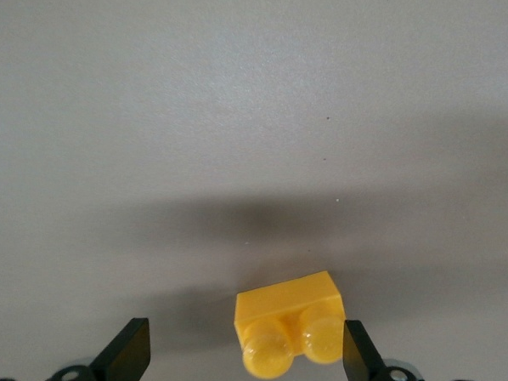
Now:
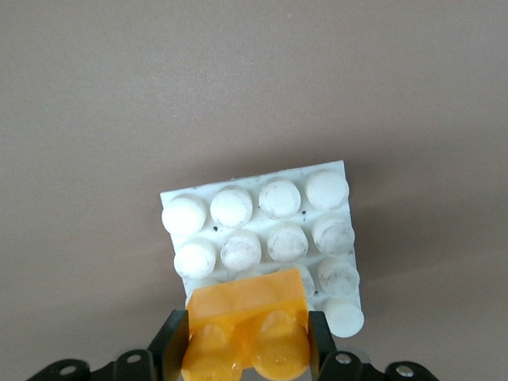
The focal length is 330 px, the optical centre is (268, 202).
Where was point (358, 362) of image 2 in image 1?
on the gripper
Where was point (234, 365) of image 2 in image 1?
moved
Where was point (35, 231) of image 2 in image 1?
[406, 122]
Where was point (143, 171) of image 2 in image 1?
out of view
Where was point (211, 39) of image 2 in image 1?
out of view
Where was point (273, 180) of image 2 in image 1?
out of view
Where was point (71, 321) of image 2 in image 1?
[406, 237]
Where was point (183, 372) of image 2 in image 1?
on the gripper
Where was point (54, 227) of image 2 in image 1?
[428, 121]
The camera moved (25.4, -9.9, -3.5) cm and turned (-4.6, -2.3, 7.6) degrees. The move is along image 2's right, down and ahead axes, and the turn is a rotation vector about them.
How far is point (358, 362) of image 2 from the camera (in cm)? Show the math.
In image 1: it moves with the camera, so can't triangulate
Depth: about 11.3 cm
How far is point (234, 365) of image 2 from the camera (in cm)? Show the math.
In image 1: it moved, so can't triangulate
Depth: about 13.9 cm
